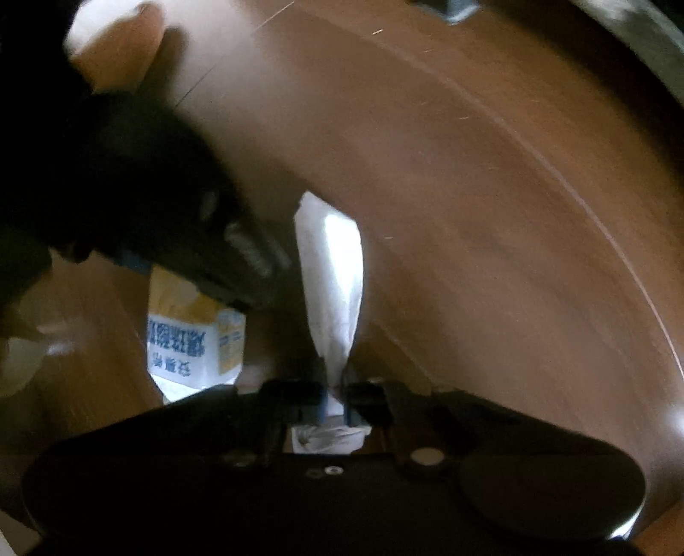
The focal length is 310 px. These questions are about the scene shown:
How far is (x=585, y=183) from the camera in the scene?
5.47 inches

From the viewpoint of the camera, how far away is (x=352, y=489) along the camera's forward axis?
48mm

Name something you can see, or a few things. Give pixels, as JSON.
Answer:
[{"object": "white tissue", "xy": [331, 274]}]

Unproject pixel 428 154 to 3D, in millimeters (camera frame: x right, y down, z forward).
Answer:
(51, -74, 156)

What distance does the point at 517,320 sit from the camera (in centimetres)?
14.9

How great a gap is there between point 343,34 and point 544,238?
0.604 feet

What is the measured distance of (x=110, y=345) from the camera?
209 mm

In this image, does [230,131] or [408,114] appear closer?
[408,114]

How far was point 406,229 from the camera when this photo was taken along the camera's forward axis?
16.0cm

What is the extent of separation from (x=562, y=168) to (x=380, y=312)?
0.139m

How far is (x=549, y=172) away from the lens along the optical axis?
144 millimetres

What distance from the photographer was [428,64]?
0.156 metres

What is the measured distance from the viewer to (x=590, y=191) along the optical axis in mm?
139

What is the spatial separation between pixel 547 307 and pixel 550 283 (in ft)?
0.043

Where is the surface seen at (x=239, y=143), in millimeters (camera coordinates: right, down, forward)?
(-60, -93, 181)

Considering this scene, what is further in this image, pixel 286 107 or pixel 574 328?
pixel 286 107

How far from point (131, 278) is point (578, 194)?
30.3cm
